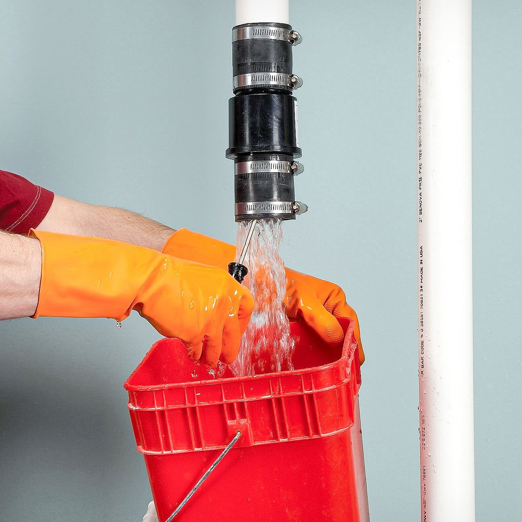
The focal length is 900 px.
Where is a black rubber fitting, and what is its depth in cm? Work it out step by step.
Location: (262, 125)
Edge pixels: (229, 125), (295, 123)
Size in pixels = √((295 - 229)² + (125 - 123)²) = 66 px
Real size ≈ 7.9 cm
Distance from the camera = focal length · real size / size in pixels = 900 · 7.9 / 66 = 107.7 cm
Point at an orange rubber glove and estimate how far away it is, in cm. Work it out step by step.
Location: (143, 291)
Edge pixels: (43, 261), (247, 322)
Size in pixels = √((247 - 43)² + (322 - 261)²) = 213 px
Real size ≈ 23.3 cm
Distance from the camera = focal length · real size / size in pixels = 900 · 23.3 / 213 = 98.5 cm
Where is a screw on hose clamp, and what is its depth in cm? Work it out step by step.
Location: (271, 208)
Edge pixels: (235, 208), (307, 207)
Size in pixels = √((307 - 235)² + (208 - 207)²) = 72 px
Real size ≈ 8.5 cm
Distance from the camera = focal length · real size / size in pixels = 900 · 8.5 / 72 = 106.2 cm
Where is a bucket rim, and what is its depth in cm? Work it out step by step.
Location: (190, 384)
Edge pixels: (126, 390), (356, 349)
Size in pixels = √((356 - 126)² + (390 - 349)²) = 234 px
Real size ≈ 24.8 cm
Distance from the camera = focal length · real size / size in pixels = 900 · 24.8 / 234 = 95.4 cm
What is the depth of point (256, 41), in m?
1.065
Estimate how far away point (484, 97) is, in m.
1.434
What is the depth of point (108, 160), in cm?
146.2
